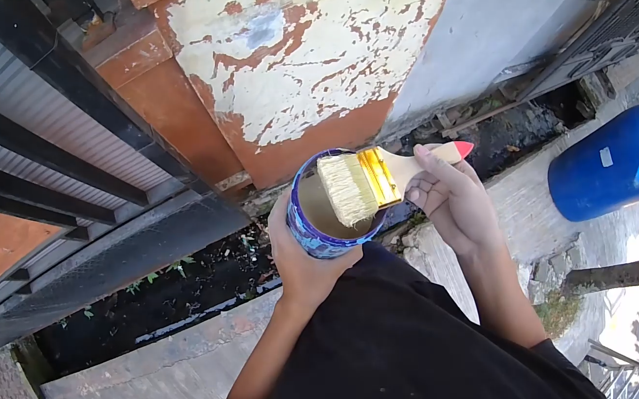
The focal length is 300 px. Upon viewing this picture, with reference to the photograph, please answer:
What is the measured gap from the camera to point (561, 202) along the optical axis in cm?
140.7

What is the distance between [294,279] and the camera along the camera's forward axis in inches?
14.78

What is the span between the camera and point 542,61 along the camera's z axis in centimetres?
135.4

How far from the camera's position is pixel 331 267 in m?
0.381

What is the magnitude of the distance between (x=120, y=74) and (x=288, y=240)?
0.377m

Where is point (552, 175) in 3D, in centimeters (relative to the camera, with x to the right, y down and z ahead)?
(149.6, -17.1, 149.4)

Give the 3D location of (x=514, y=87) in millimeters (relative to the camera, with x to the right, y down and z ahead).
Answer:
(1428, -832, 1745)

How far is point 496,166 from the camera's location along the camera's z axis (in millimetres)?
1892

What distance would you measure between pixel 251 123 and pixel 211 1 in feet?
1.488

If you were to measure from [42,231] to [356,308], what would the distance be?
0.635 m

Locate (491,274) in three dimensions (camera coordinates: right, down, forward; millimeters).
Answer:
(201, 85, 301)

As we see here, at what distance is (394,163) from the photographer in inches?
12.56

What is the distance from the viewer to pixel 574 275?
3.691 ft

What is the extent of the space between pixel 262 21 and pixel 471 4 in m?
0.608

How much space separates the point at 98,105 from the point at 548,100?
3.038 m

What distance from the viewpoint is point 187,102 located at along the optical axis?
1.924ft

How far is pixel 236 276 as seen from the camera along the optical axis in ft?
5.432

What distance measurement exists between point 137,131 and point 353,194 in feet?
0.998
